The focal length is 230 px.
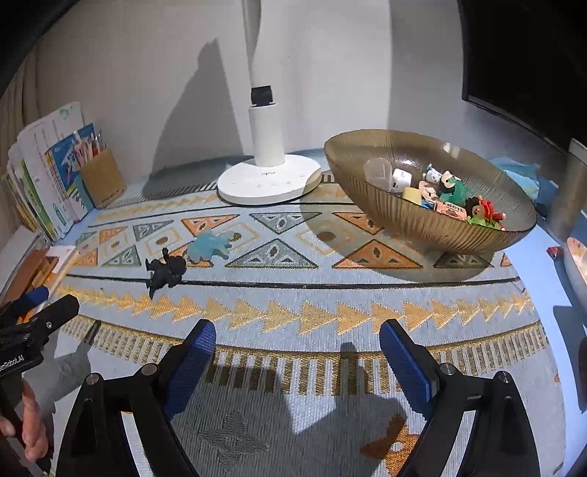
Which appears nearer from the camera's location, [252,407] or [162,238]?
[252,407]

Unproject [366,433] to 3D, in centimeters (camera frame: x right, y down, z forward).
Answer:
(4.2, 10.3, 10.1)

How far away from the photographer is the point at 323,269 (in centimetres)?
19.9

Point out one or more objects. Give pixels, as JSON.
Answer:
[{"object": "ribbed amber glass bowl", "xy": [422, 220]}]

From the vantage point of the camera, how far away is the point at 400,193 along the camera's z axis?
0.264m

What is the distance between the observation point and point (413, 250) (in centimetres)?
20.7

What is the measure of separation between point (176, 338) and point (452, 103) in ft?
1.770

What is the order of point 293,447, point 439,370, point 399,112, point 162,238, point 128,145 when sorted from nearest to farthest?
point 439,370 < point 293,447 < point 162,238 < point 399,112 < point 128,145

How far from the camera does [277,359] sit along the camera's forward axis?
142 mm

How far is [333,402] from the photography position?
0.118 meters

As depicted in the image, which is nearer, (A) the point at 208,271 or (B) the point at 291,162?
(A) the point at 208,271

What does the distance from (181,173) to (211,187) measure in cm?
13.6

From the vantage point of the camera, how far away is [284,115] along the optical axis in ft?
1.127

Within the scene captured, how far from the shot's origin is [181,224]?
272mm

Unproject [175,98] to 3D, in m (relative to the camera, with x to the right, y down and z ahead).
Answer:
(-0.236, -0.314, 0.312)

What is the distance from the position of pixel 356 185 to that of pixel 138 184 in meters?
0.509

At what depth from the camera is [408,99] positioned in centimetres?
29.0

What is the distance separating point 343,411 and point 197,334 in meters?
0.096
